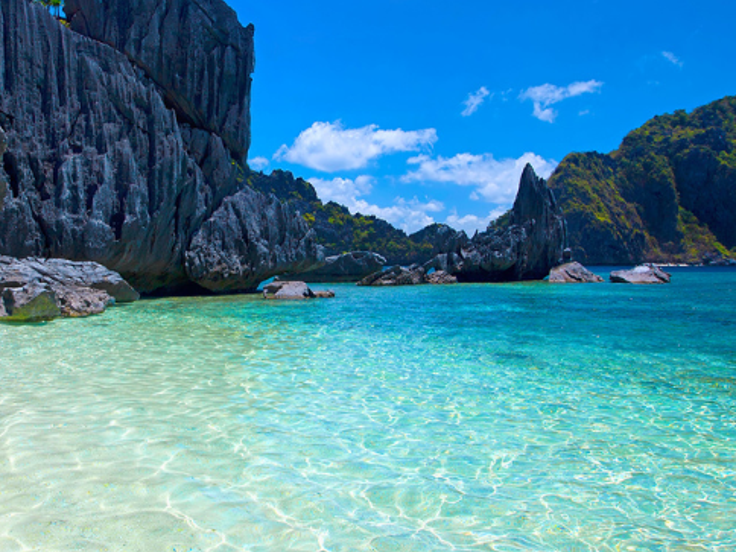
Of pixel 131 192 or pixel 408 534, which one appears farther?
pixel 131 192

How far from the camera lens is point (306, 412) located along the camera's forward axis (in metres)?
7.94

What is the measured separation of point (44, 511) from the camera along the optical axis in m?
4.32

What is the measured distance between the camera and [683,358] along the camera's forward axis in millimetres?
14339

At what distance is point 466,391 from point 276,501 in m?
5.40

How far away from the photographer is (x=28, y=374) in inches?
381

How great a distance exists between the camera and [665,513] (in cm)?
513

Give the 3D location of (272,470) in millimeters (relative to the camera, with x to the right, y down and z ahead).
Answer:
(-911, 1846, 5643)

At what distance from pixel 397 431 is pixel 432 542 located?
2904mm

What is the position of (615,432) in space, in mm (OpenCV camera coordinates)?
(2857, 1889, 7539)

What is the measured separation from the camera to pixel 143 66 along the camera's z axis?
32.8 meters

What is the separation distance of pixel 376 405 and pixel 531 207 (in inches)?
2209

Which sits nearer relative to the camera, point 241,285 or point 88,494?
point 88,494

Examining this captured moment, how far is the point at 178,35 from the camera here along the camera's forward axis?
34.4 meters

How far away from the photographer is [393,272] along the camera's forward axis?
53049 mm

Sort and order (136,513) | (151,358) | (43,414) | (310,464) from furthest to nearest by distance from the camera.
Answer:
(151,358), (43,414), (310,464), (136,513)

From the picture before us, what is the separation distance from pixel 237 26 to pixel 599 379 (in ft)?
107

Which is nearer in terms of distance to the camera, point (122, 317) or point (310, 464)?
point (310, 464)

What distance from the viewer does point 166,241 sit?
32.1 m

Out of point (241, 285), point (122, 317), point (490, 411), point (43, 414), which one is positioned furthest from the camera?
point (241, 285)

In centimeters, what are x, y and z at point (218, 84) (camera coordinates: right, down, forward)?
(-871, -1063, 3626)

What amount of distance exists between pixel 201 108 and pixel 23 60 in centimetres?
1020

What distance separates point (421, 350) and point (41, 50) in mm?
23473
